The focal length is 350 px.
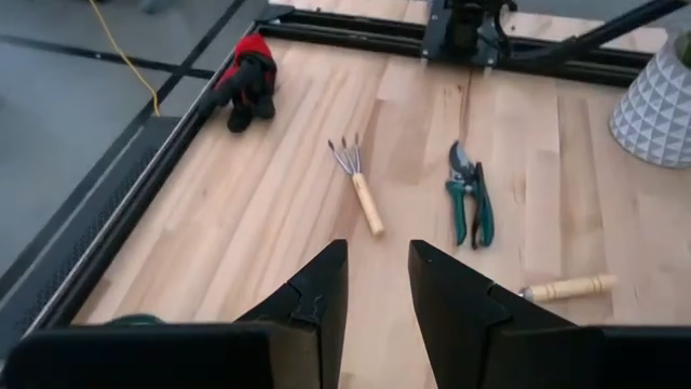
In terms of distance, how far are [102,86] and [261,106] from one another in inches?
75.73

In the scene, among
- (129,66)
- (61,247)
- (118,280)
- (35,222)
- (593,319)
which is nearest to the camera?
(593,319)

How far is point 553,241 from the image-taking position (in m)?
0.420

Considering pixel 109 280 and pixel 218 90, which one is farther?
pixel 218 90

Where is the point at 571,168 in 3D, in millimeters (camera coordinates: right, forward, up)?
(307, 477, 41)

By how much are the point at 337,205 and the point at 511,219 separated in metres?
0.220

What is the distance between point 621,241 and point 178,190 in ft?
1.866

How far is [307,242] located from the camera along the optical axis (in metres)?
0.430

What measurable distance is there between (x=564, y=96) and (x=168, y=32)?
236.0cm

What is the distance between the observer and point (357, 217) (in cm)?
44.6

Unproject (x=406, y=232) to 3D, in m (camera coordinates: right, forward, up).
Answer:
(0.072, 0.432, -0.043)

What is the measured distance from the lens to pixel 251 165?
49.7 centimetres

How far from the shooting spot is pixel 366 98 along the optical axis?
56.2cm

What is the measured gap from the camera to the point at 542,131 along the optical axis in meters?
0.515

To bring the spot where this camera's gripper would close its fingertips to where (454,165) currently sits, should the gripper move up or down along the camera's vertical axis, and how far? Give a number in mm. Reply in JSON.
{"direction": "up", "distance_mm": 62}

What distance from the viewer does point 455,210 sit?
0.437 meters

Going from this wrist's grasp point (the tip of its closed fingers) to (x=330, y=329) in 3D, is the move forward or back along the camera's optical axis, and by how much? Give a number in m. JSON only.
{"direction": "back", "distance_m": 0.036}

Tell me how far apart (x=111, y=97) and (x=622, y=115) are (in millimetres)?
2204

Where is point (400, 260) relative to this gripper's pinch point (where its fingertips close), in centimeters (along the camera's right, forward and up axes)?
(5.1, 30.3, -5.6)

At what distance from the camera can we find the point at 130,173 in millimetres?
704

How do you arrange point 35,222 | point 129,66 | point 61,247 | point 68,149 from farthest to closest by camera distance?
point 129,66 → point 68,149 → point 35,222 → point 61,247

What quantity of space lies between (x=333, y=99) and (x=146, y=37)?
2.181 meters

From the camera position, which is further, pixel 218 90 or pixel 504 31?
pixel 504 31

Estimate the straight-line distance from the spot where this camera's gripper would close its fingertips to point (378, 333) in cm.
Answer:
29.0

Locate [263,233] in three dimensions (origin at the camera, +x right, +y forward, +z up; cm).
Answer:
(-10.6, 43.8, -4.6)

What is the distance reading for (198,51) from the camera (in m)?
2.068
